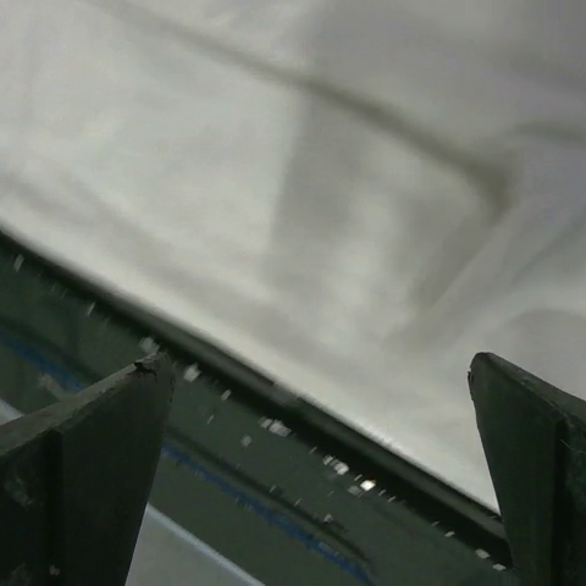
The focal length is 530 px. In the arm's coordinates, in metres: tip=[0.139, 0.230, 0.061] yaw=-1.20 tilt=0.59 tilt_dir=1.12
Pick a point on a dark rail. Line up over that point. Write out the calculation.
Dark rail: pixel (45, 331)
Where the gripper would land: (383, 284)
Offset right in the image ~ -0.193 m
Offset up in the image ~ -0.063 m
Image right, in the arm's axes = (cos(yaw), sin(yaw)) = (cos(-1.20), sin(-1.20)) = (0.362, -0.932)
Image up, in the arm's axes = (-sin(yaw), cos(yaw)) = (0.932, 0.362)
Move = offset right * image right + offset up * image up = -0.193 * (0.362, -0.932) + (-0.063) * (0.932, 0.362) = (-0.129, 0.157) m
New position = tip + move = (0.139, 0.230) + (-0.129, 0.157) = (0.010, 0.387) m
Distance to move = sqrt((-0.129)**2 + 0.157**2) = 0.203 m
Lined up before moving (within 0.02 m)? 0.203 >= 0.02, so no
